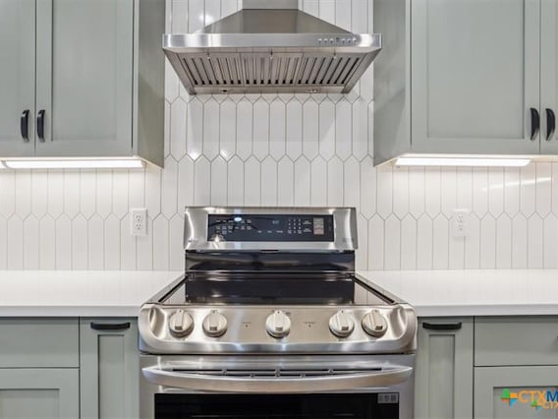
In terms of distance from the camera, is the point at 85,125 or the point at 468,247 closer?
the point at 85,125

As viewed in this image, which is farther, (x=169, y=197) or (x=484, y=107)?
(x=169, y=197)

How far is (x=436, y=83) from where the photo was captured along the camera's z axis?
1.56 metres

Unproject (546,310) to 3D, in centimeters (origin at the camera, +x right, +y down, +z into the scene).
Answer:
(78, 29, 130)

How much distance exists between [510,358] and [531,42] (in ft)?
3.56

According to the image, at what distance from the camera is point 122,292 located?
4.66ft

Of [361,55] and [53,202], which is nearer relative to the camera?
[361,55]

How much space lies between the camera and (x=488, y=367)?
130 centimetres

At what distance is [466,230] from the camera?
6.29ft

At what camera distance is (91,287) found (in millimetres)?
1501

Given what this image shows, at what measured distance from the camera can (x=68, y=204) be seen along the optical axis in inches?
73.4

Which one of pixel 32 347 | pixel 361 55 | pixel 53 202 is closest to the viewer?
pixel 32 347

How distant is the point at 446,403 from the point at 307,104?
1.23 m

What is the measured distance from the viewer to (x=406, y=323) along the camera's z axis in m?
1.20

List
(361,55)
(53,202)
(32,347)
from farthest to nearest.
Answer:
1. (53,202)
2. (361,55)
3. (32,347)

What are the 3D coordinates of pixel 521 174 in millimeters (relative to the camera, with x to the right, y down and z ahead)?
(1050, -151, 1929)

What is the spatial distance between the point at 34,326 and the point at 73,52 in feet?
3.05

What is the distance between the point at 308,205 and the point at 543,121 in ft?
3.02

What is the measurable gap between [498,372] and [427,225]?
74 cm

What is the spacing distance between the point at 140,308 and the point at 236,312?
0.26 meters

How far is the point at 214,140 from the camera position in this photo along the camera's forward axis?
6.19 ft

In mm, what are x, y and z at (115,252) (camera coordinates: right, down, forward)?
(-695, 182, 1870)

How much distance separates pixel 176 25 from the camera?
1.88 meters
